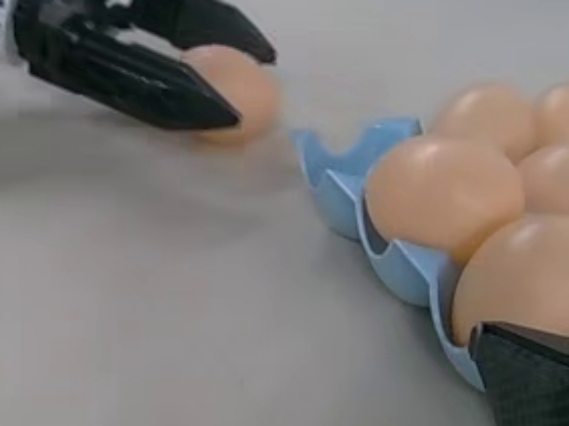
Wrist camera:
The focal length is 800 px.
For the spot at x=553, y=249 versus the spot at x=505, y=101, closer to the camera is the spot at x=553, y=249.
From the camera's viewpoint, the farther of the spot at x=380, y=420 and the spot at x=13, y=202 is the spot at x=13, y=202.
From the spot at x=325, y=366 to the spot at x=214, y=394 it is 3.6 centimetres.
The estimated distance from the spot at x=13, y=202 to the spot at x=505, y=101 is 18.6 centimetres.
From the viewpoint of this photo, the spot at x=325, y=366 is 23.9 centimetres away.
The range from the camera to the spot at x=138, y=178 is 31.9 centimetres.
